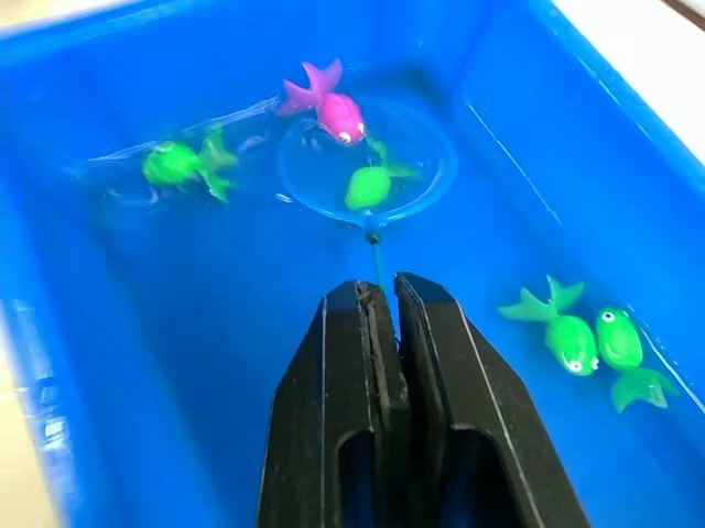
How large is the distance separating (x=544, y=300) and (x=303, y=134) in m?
0.120

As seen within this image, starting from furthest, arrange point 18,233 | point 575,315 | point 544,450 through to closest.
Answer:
point 575,315 → point 18,233 → point 544,450

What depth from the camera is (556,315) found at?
0.532ft

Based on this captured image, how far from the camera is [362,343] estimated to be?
67 millimetres

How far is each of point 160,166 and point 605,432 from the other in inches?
7.73

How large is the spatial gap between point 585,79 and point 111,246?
0.603 feet

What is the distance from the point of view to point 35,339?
96 mm

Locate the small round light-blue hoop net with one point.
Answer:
[366,164]

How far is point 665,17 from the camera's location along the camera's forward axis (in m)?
0.260

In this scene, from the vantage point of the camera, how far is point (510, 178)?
0.608 ft

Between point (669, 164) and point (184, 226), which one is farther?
point (184, 226)

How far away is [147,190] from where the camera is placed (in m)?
0.181

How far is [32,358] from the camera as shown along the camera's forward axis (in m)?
0.094

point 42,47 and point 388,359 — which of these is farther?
point 42,47

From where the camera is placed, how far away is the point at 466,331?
6.9 centimetres

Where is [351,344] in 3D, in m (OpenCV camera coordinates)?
(0.000, 0.013, 0.067)

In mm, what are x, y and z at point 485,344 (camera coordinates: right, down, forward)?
(21, 13, 67)
